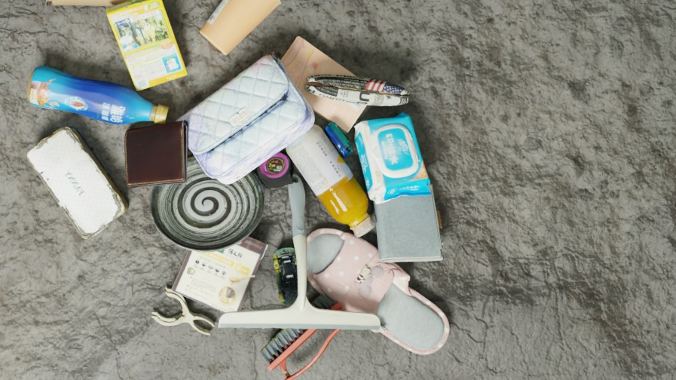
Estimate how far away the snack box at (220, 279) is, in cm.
109.1
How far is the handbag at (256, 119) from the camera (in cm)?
106.9
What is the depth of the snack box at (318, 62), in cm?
112.5
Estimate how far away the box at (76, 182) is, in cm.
109.1
